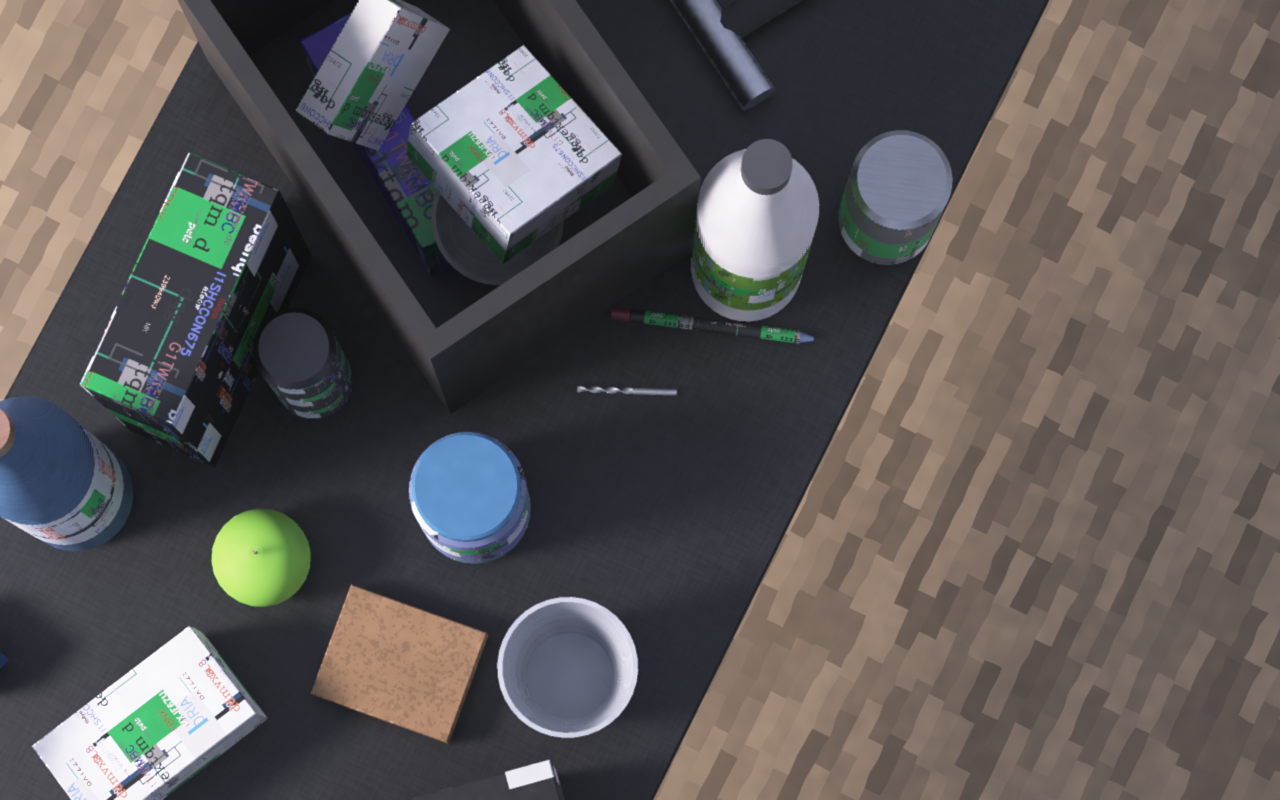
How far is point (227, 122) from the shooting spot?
6.848ft

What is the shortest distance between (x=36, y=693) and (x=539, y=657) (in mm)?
337

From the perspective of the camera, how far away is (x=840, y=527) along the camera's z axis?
2885mm

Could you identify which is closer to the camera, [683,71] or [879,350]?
[683,71]

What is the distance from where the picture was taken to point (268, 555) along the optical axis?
198.1cm

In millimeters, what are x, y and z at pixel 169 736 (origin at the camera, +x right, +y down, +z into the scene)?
(-304, 217, 1954)

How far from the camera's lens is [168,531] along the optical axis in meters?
2.04

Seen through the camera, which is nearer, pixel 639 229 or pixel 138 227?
pixel 639 229

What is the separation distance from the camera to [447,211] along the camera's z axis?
1.97 metres

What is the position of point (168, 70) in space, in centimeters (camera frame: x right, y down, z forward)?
(-46.0, -32.1, 295.2)

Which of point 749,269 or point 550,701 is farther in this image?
point 550,701

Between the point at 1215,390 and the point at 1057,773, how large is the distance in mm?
399

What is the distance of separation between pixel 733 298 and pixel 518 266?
0.473 feet

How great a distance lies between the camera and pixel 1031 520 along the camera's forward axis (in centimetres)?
288.7

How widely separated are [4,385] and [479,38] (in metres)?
0.98

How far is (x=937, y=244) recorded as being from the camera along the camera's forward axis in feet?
9.61

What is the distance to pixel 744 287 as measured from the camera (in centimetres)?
195.2

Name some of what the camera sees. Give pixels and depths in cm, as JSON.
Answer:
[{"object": "box", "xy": [513, 154], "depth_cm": 190.9}]
